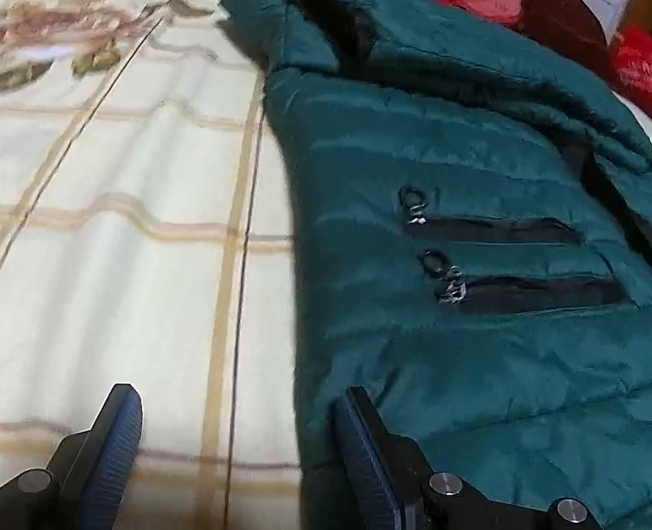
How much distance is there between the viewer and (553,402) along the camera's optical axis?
124 millimetres

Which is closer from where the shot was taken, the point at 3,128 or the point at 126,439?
the point at 126,439

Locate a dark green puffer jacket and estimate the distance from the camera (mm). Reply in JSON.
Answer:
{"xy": [499, 280], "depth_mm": 167}

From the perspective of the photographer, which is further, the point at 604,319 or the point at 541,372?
the point at 604,319

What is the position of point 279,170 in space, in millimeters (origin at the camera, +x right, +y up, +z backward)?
(-23, 48, -223)

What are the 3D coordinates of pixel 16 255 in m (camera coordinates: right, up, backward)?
(-0.117, 0.005, -0.143)

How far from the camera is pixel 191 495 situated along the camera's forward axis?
108 mm

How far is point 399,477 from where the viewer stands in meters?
0.082

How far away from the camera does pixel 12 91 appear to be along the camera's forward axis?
0.227 meters

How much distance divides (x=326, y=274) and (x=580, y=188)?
0.207 m

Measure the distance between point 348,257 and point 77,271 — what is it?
0.098 meters

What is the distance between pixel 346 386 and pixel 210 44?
12.46 inches

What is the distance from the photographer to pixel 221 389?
0.440ft

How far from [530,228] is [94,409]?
199 millimetres

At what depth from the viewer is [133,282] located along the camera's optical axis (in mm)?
150

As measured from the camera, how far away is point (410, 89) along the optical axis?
275 millimetres

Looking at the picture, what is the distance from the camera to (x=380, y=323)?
0.451ft

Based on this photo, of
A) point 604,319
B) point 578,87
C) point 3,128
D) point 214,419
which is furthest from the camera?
point 578,87
